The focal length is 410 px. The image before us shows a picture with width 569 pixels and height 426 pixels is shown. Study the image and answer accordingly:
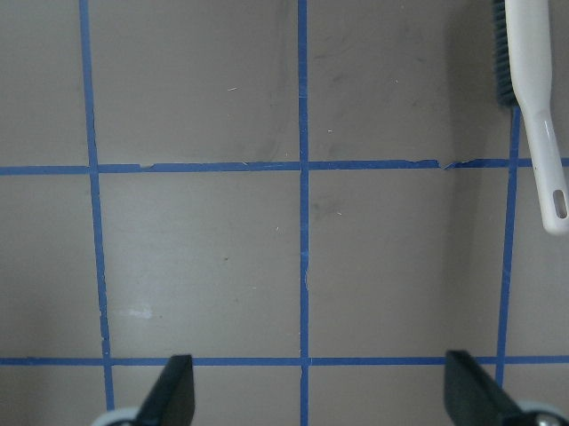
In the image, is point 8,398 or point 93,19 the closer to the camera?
point 93,19

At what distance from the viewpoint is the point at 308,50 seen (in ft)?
1.493

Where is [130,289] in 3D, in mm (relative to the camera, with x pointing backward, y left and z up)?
(-498, 188, -91)

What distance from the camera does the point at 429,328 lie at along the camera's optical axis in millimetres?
497

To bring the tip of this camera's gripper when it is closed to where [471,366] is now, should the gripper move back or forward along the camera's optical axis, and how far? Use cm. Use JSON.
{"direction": "back", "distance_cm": 2.9}

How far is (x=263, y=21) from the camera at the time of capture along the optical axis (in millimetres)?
452

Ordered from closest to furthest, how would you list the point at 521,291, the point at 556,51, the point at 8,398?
1. the point at 556,51
2. the point at 521,291
3. the point at 8,398

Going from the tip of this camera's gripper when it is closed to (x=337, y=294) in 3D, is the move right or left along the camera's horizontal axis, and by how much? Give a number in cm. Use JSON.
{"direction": "right", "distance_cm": 4.9}

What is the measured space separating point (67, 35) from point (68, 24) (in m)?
0.011

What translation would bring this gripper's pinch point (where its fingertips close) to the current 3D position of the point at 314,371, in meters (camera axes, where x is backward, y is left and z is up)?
(-0.347, -0.023, -0.136)

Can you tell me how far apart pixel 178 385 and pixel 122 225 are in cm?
39.6

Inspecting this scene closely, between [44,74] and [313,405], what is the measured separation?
0.505 metres

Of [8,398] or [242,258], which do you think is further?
[8,398]

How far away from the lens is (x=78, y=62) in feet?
1.514

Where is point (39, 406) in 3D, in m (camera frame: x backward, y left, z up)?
(-0.522, 0.314, -0.246)

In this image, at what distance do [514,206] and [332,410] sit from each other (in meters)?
0.329

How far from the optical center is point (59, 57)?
1.514ft

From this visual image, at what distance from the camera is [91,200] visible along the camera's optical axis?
48.3 cm

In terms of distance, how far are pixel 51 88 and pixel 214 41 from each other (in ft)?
0.636

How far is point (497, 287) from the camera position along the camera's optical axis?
0.488 metres

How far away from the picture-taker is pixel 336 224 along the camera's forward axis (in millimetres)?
482

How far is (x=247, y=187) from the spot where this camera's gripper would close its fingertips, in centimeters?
33.4

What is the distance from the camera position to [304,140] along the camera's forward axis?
0.469m

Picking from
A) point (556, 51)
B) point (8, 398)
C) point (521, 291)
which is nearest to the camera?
point (556, 51)

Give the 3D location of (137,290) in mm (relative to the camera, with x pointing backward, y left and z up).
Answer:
(-498, 179, -92)

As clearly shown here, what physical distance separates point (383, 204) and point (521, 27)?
8.66 inches
